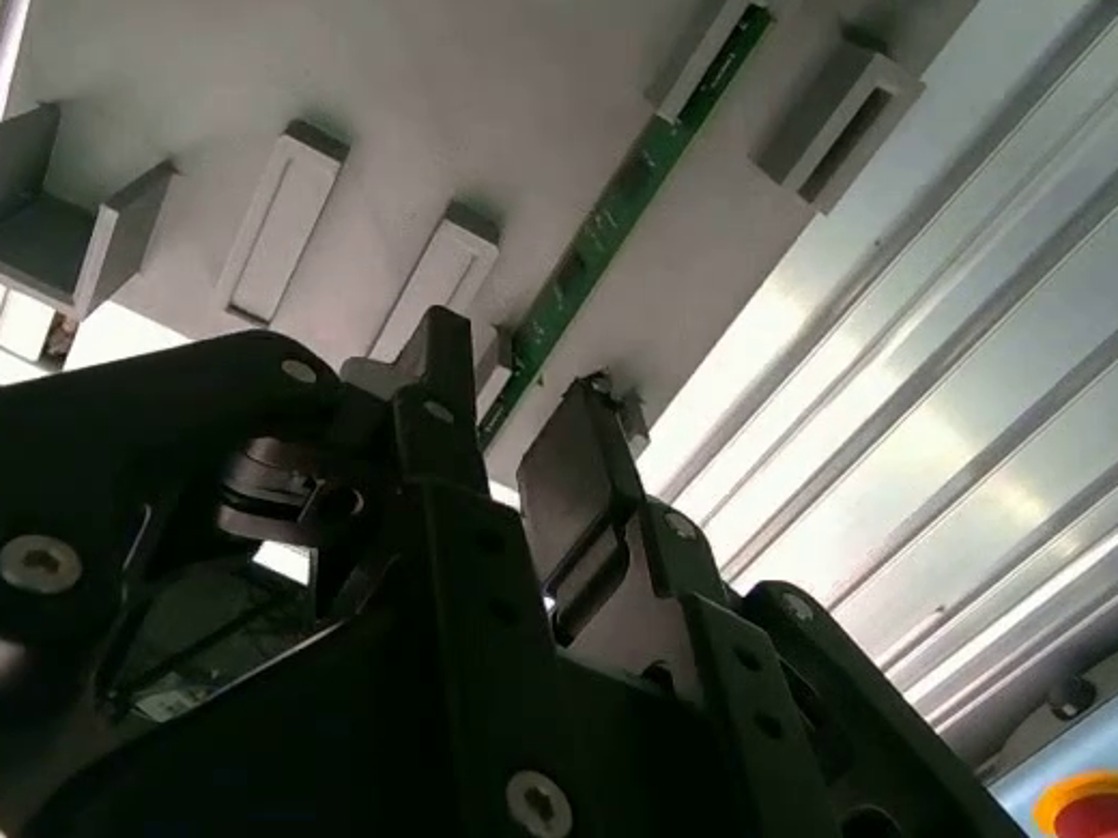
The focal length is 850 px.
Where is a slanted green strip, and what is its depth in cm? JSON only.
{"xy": [661, 147], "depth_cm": 21.3}
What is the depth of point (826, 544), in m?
0.30
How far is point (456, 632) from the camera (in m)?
0.07
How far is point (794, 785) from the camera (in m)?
0.08
